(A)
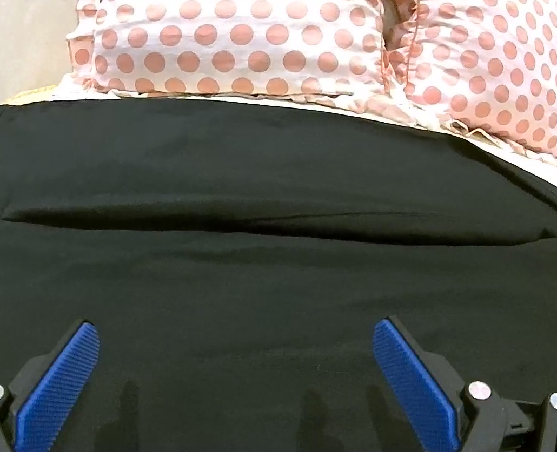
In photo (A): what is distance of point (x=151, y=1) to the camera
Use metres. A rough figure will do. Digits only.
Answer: 0.32
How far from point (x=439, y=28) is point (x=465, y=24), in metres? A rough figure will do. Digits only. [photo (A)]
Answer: 0.04
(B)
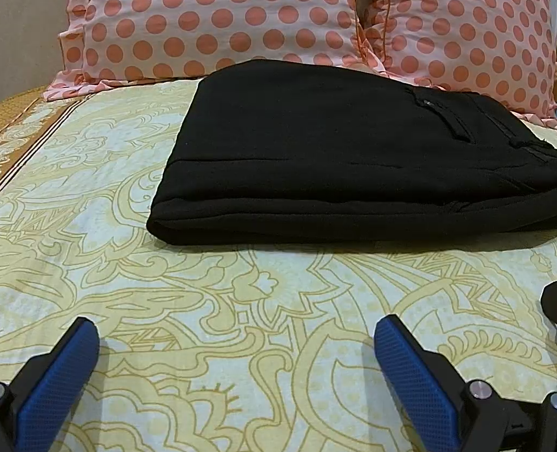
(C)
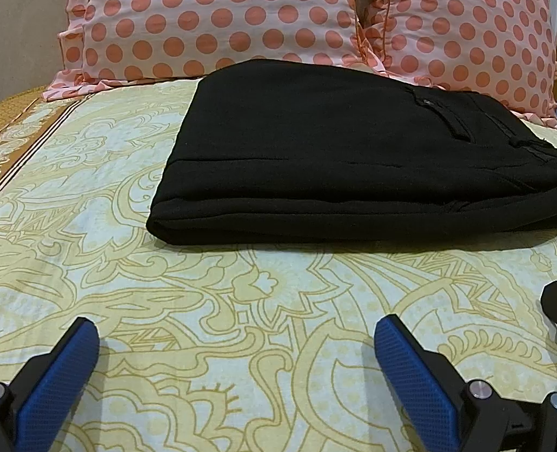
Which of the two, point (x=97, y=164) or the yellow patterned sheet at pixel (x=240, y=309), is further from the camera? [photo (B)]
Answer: point (x=97, y=164)
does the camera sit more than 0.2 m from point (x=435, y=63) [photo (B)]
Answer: Yes.
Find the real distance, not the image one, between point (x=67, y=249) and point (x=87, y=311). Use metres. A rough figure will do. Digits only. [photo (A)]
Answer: 0.05
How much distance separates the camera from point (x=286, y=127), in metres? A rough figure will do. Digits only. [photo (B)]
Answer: 0.22
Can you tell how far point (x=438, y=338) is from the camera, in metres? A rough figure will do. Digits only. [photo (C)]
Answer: 0.12
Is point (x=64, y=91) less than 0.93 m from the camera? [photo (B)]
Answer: Yes.
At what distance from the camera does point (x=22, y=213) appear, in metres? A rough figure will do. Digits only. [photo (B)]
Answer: 0.17
